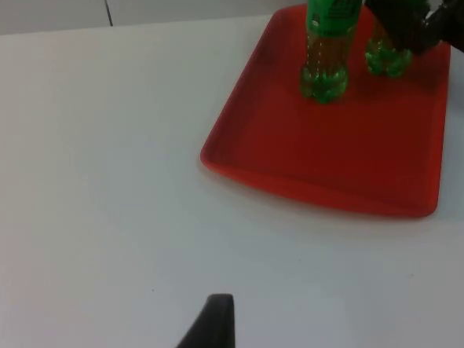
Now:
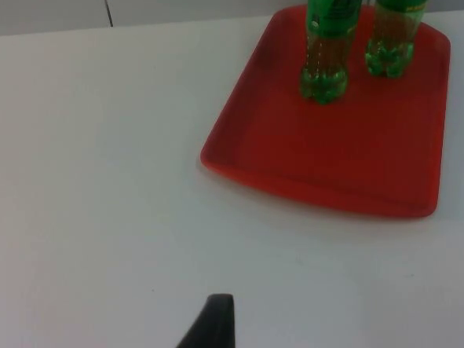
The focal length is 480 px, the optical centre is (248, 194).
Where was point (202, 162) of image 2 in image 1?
[202, 161]
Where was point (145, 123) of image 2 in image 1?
[145, 123]
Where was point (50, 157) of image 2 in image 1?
[50, 157]
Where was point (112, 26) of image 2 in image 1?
[112, 25]
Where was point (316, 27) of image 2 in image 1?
[317, 26]
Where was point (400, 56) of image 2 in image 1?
[400, 55]
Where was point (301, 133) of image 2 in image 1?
[301, 133]
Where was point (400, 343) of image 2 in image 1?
[401, 343]
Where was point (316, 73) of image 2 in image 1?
[317, 72]
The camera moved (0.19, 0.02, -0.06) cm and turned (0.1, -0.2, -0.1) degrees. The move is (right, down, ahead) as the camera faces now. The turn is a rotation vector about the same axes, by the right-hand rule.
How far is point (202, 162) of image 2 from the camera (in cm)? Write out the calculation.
Match in image 1: (202, 161)
Lens distortion: small
With the camera's turn undone = (202, 161) rotated by (-0.1, 0.2, 0.1) degrees = (204, 162)
Parallax in x = 204 − 202 = 2 px, too small to triangulate
Estimated depth ≈ 52.4 cm
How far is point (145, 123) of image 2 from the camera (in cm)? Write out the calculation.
Match in image 1: (145, 123)
Lens distortion: small
With the camera's turn undone = (145, 123) rotated by (-0.1, 0.2, 0.1) degrees = (147, 124)
Parallax in x = 147 − 145 = 2 px, too small to triangulate
Estimated depth ≈ 58.8 cm
